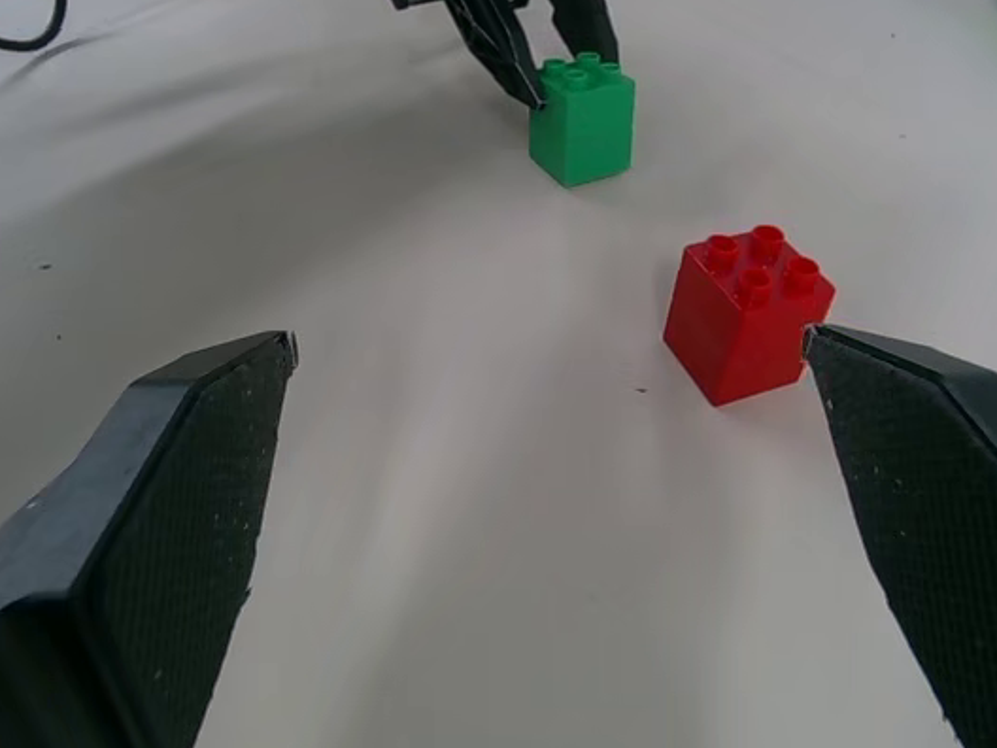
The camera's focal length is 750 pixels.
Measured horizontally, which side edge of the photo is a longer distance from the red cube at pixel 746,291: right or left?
left
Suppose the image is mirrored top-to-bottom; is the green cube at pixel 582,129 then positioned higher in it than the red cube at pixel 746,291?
no
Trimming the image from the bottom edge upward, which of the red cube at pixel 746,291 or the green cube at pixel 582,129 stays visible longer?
the green cube
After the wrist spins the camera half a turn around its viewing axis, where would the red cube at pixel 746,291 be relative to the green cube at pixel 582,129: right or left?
left
